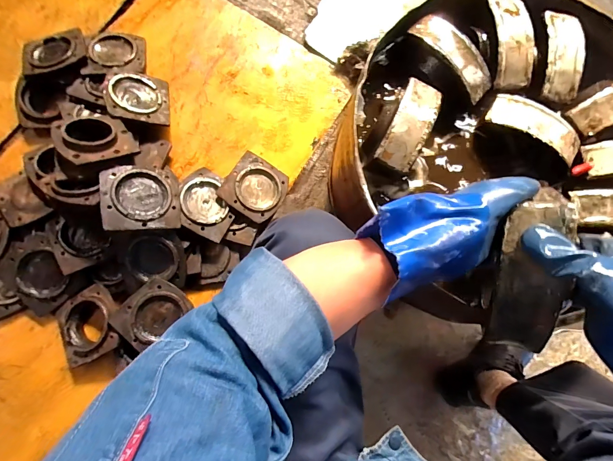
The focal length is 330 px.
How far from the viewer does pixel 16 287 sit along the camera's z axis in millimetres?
911

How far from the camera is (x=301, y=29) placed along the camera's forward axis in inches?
39.47

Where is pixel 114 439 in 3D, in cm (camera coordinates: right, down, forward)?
(-9.9, 10.8, 16.8)

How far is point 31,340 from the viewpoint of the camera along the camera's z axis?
0.908 meters

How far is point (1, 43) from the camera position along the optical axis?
0.999m

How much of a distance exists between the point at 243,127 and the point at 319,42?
35.4 cm

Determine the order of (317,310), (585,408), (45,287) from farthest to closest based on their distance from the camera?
(45,287)
(585,408)
(317,310)

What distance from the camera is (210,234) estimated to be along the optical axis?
80.8cm

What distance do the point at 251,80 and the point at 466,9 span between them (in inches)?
23.06

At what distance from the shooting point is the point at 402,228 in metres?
0.299

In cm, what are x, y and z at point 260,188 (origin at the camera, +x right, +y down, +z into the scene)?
(-12.2, -11.1, 86.5)

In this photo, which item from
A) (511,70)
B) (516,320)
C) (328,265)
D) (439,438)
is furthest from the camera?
(439,438)

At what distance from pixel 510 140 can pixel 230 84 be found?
2.465 feet

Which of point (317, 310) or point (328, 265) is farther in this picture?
point (328, 265)

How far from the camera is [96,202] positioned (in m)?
0.748

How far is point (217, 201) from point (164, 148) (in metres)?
0.229

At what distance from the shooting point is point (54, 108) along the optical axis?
95.9cm

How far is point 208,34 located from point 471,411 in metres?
1.263

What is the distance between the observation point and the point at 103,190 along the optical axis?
0.741 meters

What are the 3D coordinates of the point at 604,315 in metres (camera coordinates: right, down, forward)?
(0.252, 0.071, 0.276)

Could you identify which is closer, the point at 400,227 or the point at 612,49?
the point at 400,227

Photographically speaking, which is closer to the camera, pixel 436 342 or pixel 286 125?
pixel 436 342

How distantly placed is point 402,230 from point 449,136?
35.4cm
